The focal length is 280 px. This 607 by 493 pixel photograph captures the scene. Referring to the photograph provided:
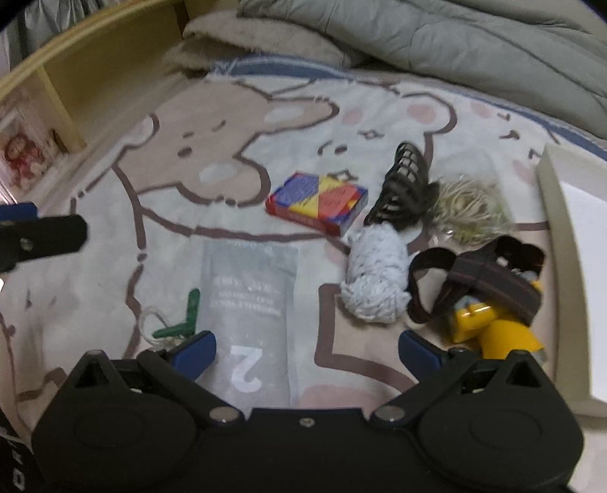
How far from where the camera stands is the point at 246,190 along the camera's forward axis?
0.31 meters

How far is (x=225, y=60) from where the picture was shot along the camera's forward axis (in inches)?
20.66

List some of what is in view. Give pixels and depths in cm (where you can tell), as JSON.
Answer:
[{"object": "grey pouch", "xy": [249, 322], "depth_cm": 17.5}, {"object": "yellow headlamp", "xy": [493, 322], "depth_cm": 16.0}, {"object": "green clip", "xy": [192, 312]}, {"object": "red box", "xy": [316, 204], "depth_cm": 26.4}, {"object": "white tray", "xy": [558, 235]}, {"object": "bear-print sheet", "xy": [113, 265], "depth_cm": 26.4}]

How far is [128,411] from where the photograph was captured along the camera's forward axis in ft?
0.16

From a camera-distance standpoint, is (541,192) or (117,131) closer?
(541,192)

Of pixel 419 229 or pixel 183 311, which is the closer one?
pixel 183 311

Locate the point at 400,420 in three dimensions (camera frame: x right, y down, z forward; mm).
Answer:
(20, 34, 53)

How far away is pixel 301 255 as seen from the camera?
24.5 centimetres

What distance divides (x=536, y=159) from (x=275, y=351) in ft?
1.35

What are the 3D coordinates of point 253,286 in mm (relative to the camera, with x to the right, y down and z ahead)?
(-39, 16, 194)

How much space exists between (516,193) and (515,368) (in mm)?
288

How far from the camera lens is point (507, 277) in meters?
0.15

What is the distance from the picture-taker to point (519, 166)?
0.925 feet

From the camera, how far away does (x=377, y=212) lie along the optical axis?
0.24 metres

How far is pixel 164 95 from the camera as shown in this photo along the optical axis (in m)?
0.56

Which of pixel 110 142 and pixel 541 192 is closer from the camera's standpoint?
pixel 541 192

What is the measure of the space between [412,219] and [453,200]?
4.5cm

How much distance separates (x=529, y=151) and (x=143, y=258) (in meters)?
0.52
